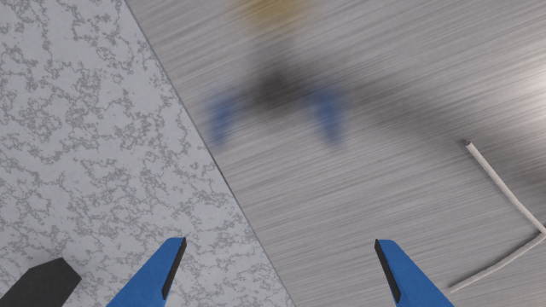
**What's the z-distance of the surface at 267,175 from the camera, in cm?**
17.0 cm

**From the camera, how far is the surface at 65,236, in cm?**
129.2 cm

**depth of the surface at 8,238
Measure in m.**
1.296 m

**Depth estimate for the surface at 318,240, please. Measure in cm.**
19.1 cm

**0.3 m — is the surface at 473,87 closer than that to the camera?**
Yes

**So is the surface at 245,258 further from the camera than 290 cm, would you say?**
No

